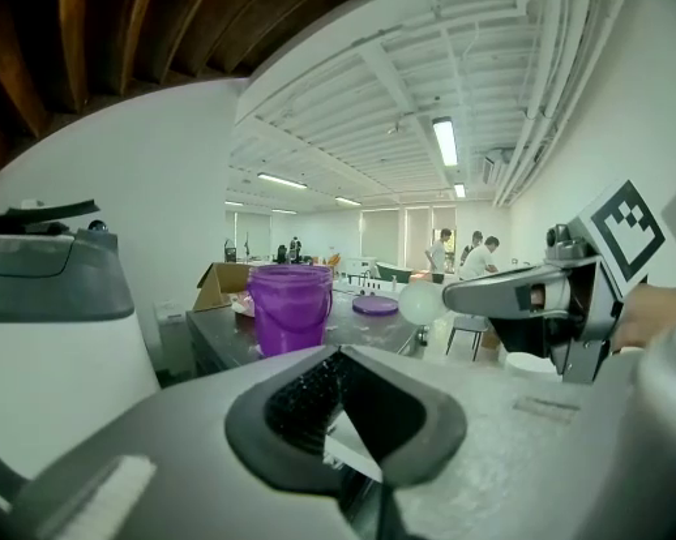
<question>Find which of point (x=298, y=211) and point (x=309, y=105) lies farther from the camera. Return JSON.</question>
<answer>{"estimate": "point (x=298, y=211)"}</answer>
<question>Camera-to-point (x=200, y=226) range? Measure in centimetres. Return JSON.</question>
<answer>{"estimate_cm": 121}</answer>
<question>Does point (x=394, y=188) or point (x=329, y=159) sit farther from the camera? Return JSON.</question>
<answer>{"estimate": "point (x=394, y=188)"}</answer>
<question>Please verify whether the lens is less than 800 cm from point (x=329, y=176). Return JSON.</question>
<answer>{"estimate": true}</answer>
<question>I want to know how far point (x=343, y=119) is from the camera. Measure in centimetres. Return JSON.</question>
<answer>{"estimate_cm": 196}</answer>
